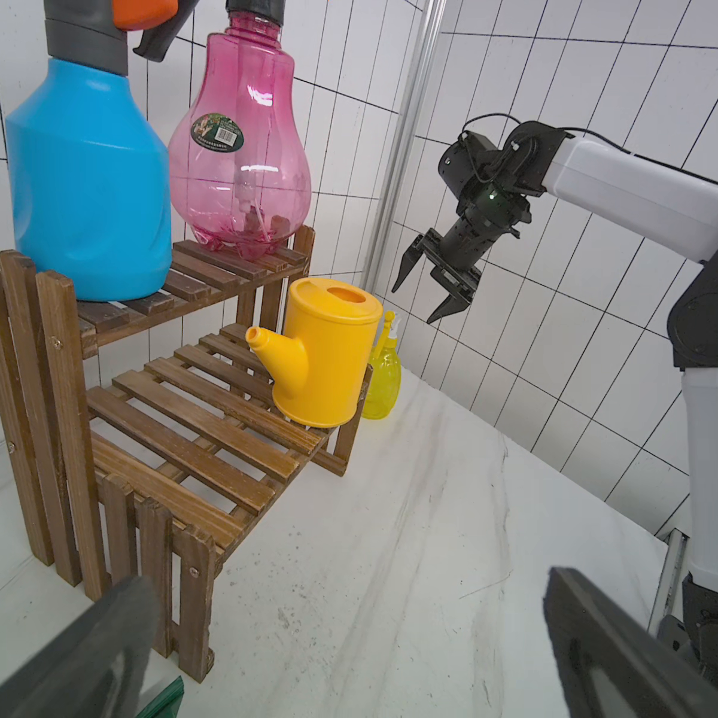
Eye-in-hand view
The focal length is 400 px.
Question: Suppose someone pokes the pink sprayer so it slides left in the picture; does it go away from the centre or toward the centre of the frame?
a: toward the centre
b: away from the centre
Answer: b

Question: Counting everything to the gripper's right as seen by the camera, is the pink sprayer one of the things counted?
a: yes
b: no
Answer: b

